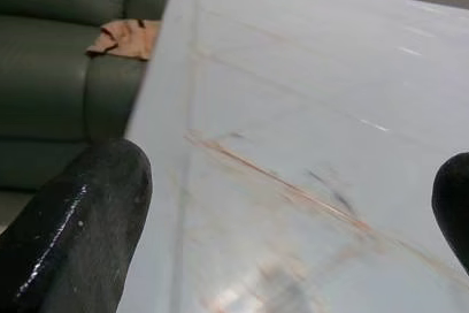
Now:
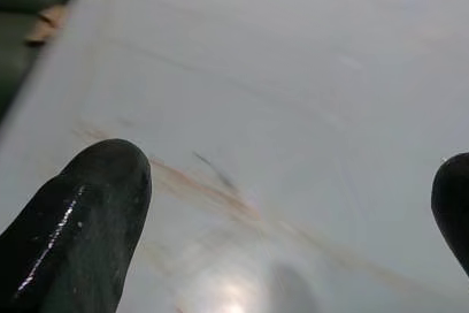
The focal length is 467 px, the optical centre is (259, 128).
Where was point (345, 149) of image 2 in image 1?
hidden
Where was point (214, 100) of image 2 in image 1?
[312, 121]
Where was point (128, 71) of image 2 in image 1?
[228, 88]
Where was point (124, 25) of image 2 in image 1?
[215, 44]
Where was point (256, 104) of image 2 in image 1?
[352, 127]
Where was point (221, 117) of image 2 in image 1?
[322, 138]
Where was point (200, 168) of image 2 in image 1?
[314, 185]
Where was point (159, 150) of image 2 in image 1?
[273, 164]
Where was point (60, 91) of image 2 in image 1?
[171, 102]
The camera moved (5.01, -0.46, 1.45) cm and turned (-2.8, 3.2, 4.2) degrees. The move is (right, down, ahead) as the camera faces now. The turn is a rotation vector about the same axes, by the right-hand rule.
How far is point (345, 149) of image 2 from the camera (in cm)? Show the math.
Same point in image 1: hidden, so can't triangulate
Estimated depth ~ 29.1 cm
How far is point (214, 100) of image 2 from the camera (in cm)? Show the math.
Same point in image 1: (312, 121)
Lens distortion: small
Corrected for the turn = (312, 121) rotated by (2.8, -3.2, -4.2) degrees = (284, 95)
Parallax in x = 284 - 214 = 70 px
Pixels from centre = 284 - 259 = 25 px
Depth = (focal length * move right - pixels from centre * move ahead) / parallax = (467 * 5.01 - 25 * 1.45) / 70 = (2339.67 - 36.25) / 70 = 2303.42 / 70 = 32.9 cm
